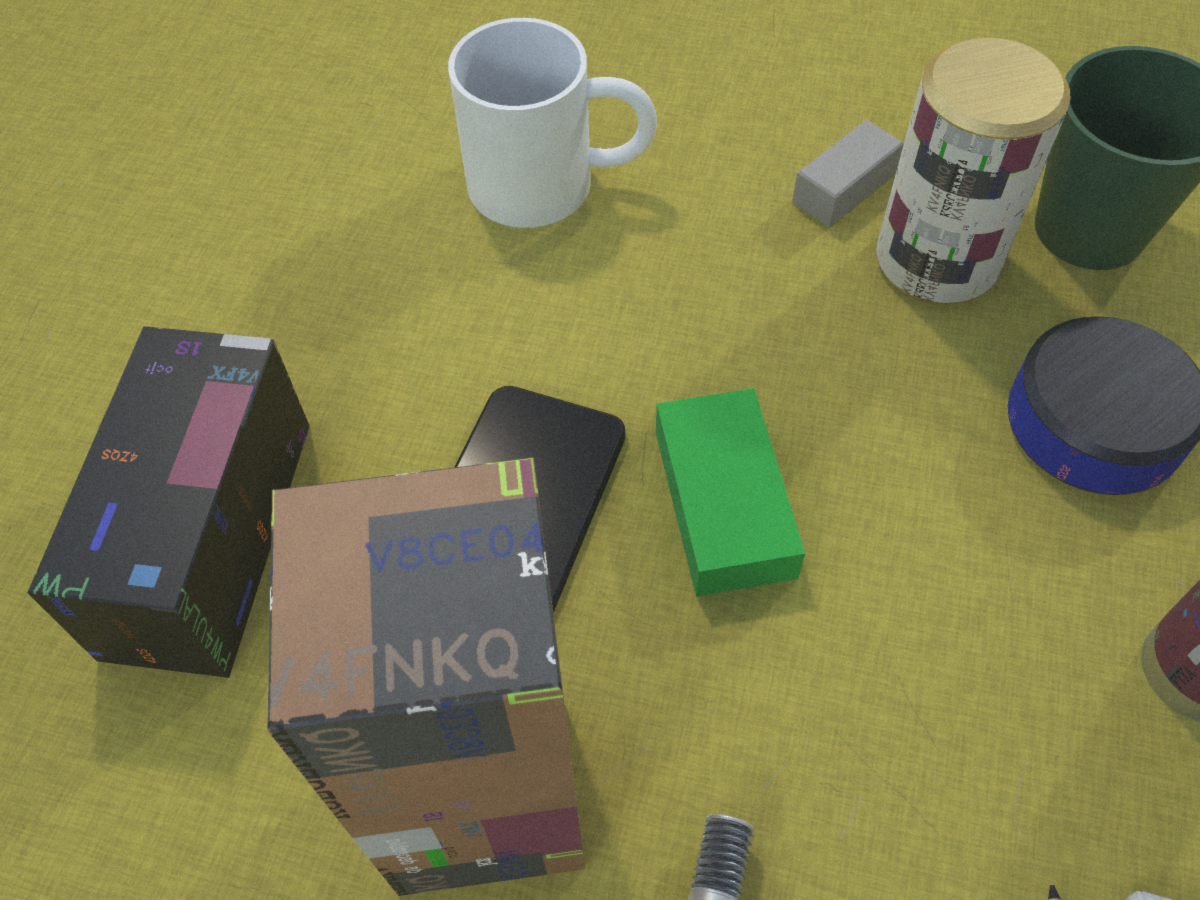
### Who is nearer to the camera, the cup at (1109, 184) or the box at (425, 672)?
(a) the cup (b) the box
b

### Work out how far the spot at pixel (1106, 525) is from the camera's viewpoint.
(a) 0.539 meters (b) 0.379 meters (c) 0.767 meters (d) 1.091 meters
a

### Estimate the true distance between the cup at (1109, 184) and the can at (1106, 405).
(a) 0.248 meters (b) 0.113 meters
b

